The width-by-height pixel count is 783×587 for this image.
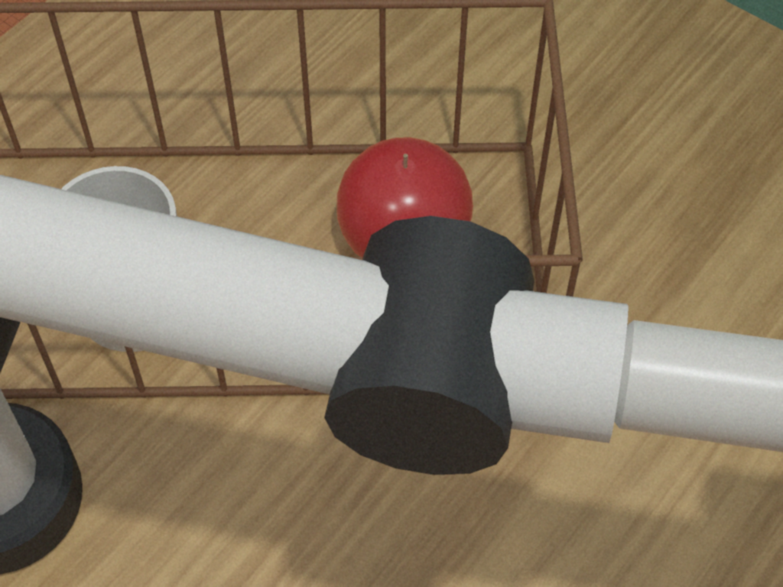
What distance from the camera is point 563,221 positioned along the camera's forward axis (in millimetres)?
839

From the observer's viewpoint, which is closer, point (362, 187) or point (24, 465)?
point (24, 465)

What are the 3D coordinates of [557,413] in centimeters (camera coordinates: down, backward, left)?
(4.3, -48.2, -6.0)

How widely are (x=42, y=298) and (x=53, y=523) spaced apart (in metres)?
0.25

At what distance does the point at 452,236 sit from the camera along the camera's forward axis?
0.49m

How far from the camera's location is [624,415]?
48.4 cm

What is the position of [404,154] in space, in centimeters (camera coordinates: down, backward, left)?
(-7.9, -75.8, -0.7)

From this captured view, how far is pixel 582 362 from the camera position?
475 mm

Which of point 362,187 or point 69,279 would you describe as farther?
point 362,187

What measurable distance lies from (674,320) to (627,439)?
8.7 cm

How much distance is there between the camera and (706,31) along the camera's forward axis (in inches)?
36.44

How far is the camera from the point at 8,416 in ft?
2.16

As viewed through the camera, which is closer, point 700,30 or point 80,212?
point 80,212

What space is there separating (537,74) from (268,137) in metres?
0.18

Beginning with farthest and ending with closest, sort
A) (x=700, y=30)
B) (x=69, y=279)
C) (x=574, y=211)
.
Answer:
(x=700, y=30)
(x=574, y=211)
(x=69, y=279)

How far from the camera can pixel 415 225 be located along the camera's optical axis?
1.641 feet

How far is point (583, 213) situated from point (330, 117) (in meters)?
0.18

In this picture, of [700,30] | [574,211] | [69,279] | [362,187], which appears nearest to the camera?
[69,279]

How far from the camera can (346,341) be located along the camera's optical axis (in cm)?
48.2

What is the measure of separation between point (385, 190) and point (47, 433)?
0.23 m

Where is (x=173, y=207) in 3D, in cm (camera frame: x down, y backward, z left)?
(-4.7, -73.8, 12.0)

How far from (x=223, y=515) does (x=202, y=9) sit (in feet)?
0.93

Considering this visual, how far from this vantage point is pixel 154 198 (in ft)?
2.50
